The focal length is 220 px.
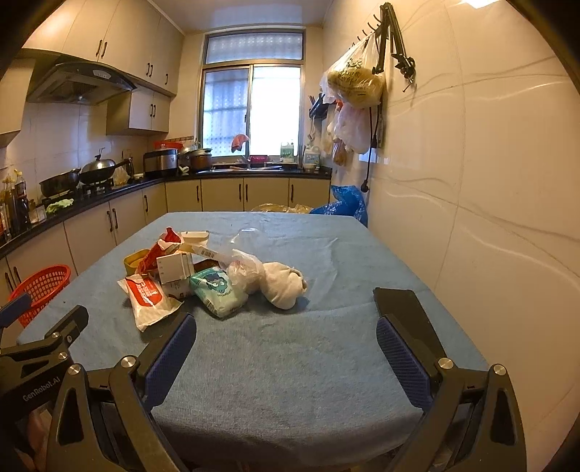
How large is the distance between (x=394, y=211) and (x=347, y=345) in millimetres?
616

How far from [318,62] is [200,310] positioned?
2622 millimetres

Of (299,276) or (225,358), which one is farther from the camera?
(299,276)

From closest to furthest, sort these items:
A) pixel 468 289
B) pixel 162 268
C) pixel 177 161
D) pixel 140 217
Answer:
pixel 162 268
pixel 468 289
pixel 140 217
pixel 177 161

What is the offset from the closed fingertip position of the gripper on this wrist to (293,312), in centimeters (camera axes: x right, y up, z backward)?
(1.0, -4.8, -16.8)

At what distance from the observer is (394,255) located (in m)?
0.49

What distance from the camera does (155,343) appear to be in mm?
75

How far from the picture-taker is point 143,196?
1394 millimetres

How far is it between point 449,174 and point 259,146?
2.14 metres

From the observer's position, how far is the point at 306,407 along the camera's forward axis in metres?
0.16

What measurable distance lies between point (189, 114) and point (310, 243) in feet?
7.61

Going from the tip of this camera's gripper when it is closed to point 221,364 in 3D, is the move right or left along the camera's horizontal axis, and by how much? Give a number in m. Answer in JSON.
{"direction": "left", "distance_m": 0.069}

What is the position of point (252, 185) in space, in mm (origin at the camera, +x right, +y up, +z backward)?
(-271, 528, -1747)

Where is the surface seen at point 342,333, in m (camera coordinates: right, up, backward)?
(0.071, -0.104, -0.258)

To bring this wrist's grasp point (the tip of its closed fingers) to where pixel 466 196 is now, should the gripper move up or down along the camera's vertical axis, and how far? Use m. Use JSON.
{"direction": "up", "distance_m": 0.153}

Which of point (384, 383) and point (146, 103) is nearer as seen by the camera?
point (384, 383)

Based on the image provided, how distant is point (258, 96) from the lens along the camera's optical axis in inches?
78.38

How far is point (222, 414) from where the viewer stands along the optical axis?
15.0 centimetres

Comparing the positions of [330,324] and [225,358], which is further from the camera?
[330,324]

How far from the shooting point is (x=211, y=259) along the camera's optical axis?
1.159 feet

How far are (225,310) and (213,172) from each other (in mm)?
1719

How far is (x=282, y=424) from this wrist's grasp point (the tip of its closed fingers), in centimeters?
11.2

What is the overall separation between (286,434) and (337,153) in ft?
4.67

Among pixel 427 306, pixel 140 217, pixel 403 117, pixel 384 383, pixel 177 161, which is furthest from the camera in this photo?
pixel 177 161

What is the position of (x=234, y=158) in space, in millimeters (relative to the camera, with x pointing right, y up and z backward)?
(-521, 933, -2078)

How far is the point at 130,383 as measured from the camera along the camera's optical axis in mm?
50

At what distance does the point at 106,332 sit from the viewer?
0.21m
